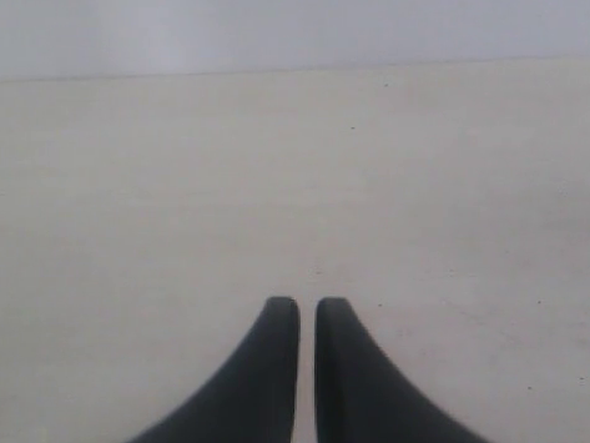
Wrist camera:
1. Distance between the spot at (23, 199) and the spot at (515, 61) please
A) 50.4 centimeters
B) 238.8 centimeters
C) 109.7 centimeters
A)
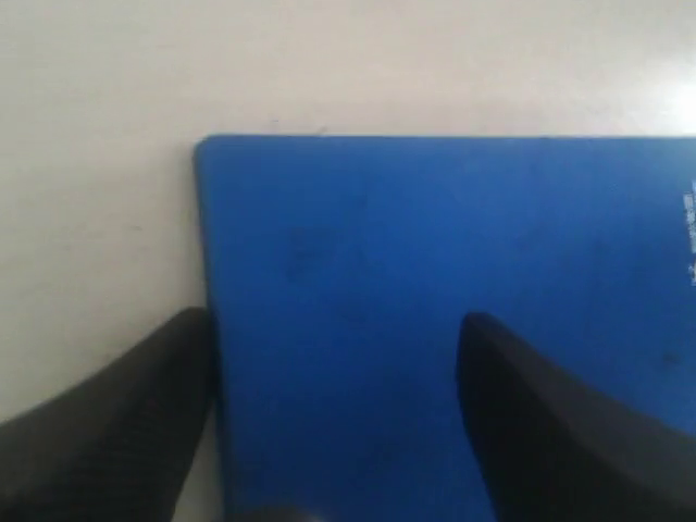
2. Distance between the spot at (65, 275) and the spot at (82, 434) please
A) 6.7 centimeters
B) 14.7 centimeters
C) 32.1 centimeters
A)
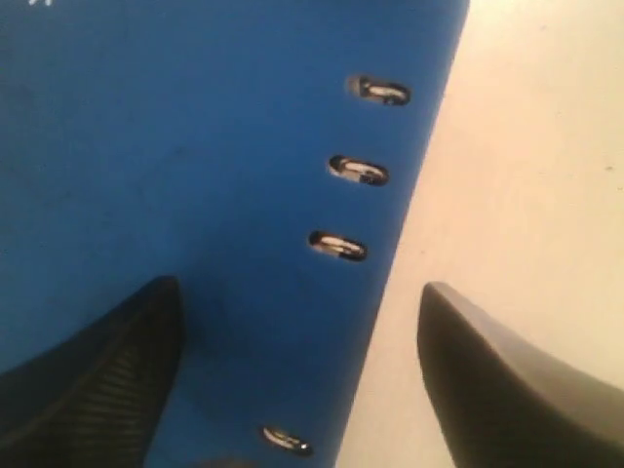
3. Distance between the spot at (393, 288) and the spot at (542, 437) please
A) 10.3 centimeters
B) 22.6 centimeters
A)
